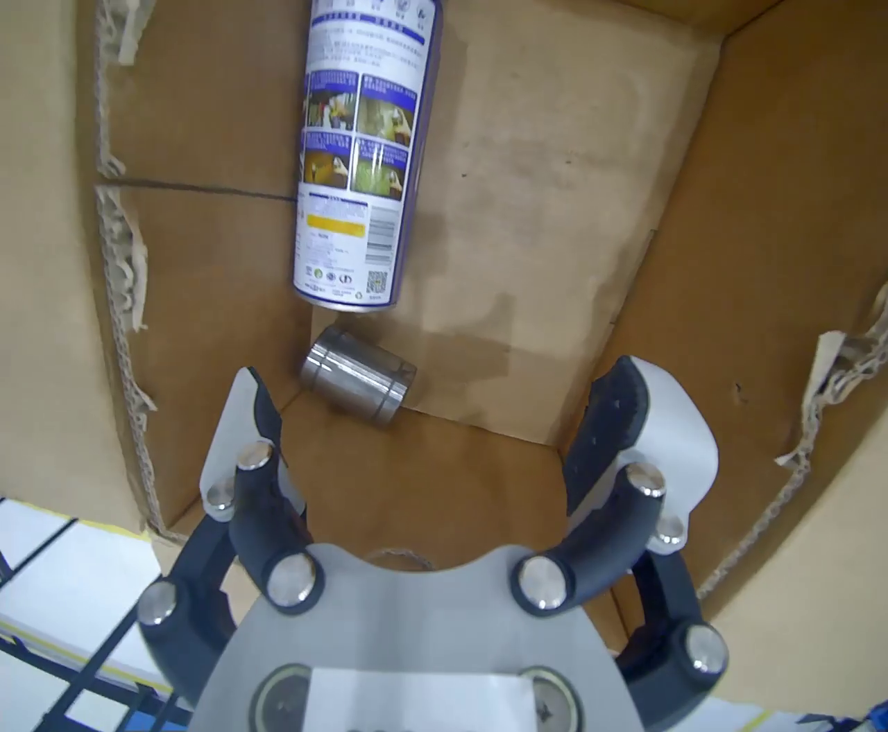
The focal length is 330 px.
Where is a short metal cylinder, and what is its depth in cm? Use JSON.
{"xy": [357, 385], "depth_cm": 21.6}
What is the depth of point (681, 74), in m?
0.171
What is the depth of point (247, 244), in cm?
15.6
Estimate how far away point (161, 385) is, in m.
0.126
